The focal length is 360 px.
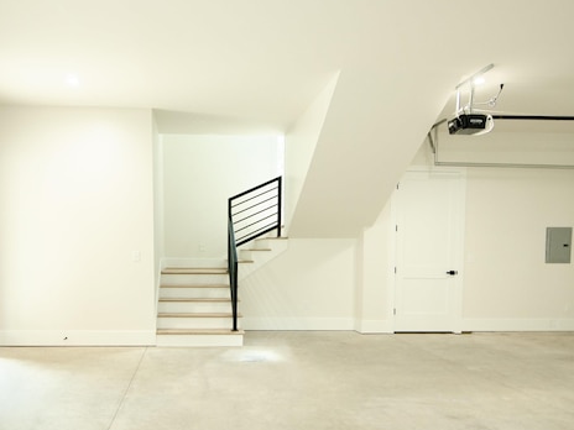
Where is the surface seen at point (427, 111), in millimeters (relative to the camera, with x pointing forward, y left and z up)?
(3619, -1409, 1045)

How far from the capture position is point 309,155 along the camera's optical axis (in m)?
4.08

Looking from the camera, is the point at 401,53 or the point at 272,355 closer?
the point at 401,53

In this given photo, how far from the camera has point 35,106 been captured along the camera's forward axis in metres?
4.21

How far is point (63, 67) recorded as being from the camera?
3108mm

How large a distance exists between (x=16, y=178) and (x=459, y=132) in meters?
5.01

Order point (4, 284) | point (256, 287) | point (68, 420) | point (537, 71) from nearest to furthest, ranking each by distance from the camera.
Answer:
point (68, 420), point (537, 71), point (4, 284), point (256, 287)

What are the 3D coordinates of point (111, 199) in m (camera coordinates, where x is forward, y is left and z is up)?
(4.38, 2.16, 0.20)

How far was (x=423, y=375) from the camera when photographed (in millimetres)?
3823

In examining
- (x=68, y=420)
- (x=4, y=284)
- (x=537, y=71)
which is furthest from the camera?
(x=4, y=284)

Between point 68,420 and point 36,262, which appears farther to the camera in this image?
point 36,262

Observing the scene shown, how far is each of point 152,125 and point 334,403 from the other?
3.65 metres

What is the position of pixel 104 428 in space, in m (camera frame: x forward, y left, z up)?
(2.63, 1.31, -1.52)

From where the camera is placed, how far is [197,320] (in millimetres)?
4628

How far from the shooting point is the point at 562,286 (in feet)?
18.7

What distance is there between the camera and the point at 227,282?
5.31 metres

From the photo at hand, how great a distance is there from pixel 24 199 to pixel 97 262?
3.76ft

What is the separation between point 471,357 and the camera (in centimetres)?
441

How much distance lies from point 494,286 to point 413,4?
476cm

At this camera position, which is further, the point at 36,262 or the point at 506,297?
the point at 506,297

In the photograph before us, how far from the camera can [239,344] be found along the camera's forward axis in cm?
453

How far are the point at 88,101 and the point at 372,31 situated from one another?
10.8ft

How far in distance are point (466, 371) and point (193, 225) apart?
15.5ft
